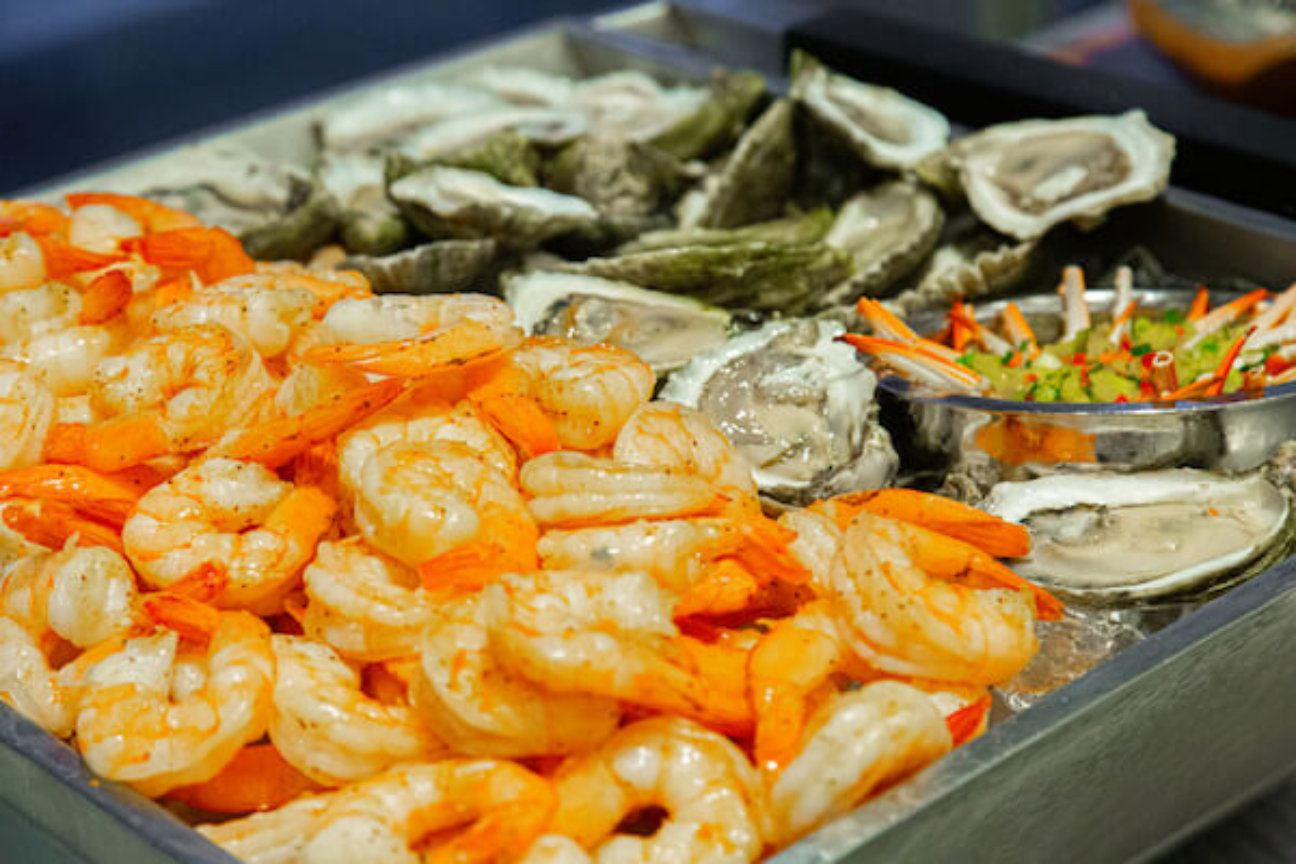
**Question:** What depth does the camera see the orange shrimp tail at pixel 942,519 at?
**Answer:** 58.6 centimeters.

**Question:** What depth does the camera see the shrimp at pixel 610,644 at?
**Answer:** 50.4 centimeters.

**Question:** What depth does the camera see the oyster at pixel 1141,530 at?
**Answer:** 64.0 centimeters.

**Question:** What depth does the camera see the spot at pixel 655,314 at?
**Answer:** 74.8 centimeters.

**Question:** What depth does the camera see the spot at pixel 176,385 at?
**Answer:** 62.0 centimeters.

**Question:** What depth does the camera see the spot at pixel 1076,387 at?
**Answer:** 68.6 centimeters.

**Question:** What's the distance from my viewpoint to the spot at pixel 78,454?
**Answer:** 61.1 centimeters.

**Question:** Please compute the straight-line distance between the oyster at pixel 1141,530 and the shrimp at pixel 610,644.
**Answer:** They're about 20.3 centimeters apart.

